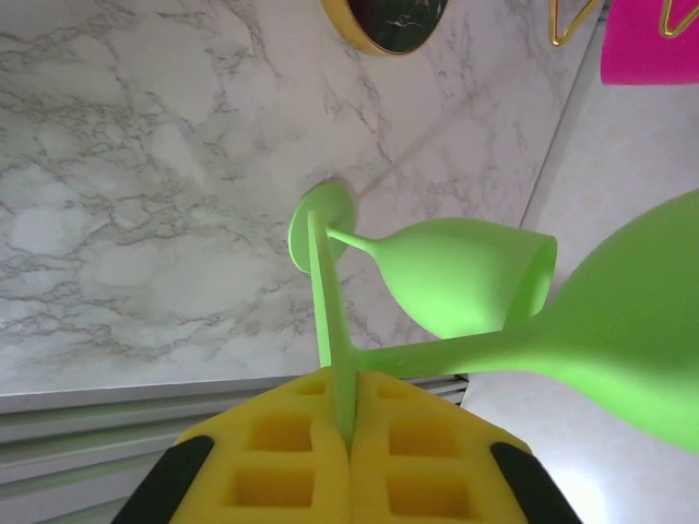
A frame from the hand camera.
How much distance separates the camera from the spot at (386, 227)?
0.417 m
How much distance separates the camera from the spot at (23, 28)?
0.167 m
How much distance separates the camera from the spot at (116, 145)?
0.206 m
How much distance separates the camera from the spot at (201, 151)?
0.242 m
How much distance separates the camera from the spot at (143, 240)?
0.232 m
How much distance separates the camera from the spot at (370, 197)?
0.382 m
